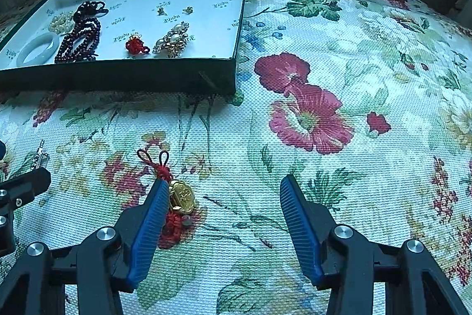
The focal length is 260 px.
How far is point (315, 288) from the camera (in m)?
0.109
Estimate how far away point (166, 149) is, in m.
0.169
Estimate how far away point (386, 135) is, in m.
0.162
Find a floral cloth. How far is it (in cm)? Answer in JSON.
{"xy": [396, 122], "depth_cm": 16.8}
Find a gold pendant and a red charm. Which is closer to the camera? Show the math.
Gold pendant: pixel (181, 195), depth: about 13.9 cm
Red charm: pixel (135, 45), depth: about 22.2 cm
Depths: 13.9 < 22.2
Answer: gold pendant
